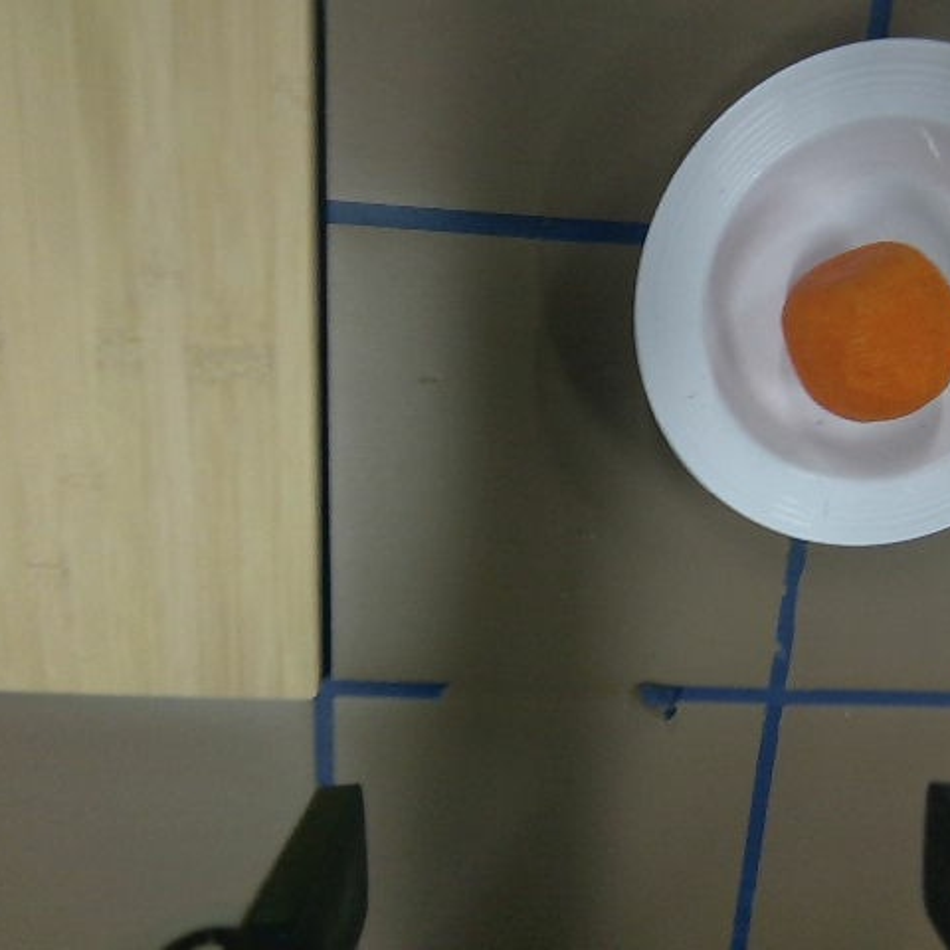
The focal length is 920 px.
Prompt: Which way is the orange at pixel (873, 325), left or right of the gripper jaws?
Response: Right

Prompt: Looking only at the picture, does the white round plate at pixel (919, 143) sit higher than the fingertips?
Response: Yes

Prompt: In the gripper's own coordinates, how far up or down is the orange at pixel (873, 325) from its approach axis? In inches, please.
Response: Up by 3.9 inches

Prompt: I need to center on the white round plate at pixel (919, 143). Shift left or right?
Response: Right

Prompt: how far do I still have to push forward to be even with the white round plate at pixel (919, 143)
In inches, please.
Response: Approx. 11.3 inches

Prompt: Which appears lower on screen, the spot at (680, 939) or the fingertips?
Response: The spot at (680, 939)

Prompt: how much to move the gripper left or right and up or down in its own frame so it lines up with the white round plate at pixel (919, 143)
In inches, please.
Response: Right by 6.0 inches; up by 7.3 inches

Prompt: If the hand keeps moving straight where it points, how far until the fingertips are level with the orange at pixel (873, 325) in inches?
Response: Approx. 10.1 inches

